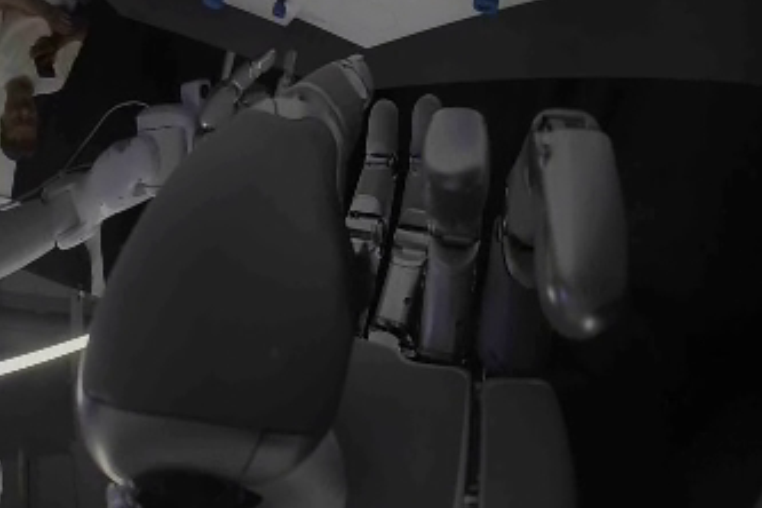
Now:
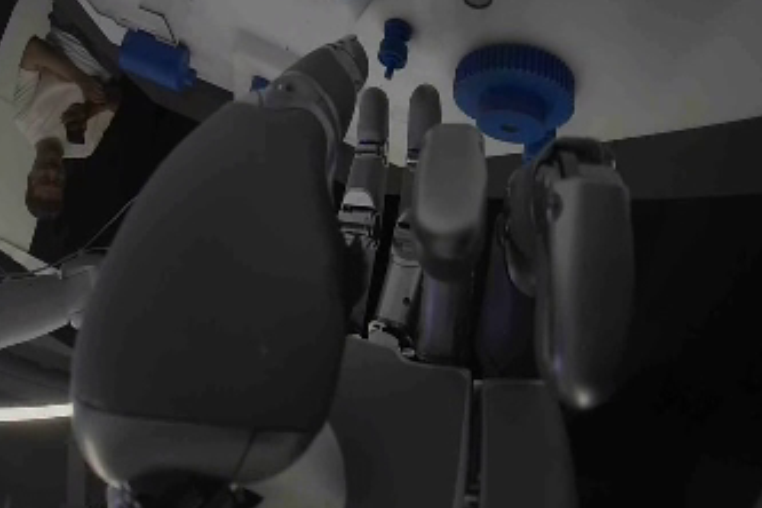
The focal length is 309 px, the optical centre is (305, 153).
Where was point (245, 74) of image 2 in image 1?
out of view
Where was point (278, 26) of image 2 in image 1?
out of view
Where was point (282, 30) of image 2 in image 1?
out of view
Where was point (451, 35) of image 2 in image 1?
out of view
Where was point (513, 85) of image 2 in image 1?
out of view
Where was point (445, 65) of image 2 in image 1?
out of view
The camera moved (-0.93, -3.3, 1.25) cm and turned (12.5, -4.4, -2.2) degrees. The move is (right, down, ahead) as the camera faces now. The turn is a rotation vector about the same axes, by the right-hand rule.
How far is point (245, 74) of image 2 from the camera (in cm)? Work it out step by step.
Same point in image 1: out of view, so can't triangulate
Depth by eye ≈ 22.6 cm
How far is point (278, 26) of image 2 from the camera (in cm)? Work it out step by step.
Same point in image 1: out of view, so can't triangulate
Depth by eye ≈ 17.1 cm
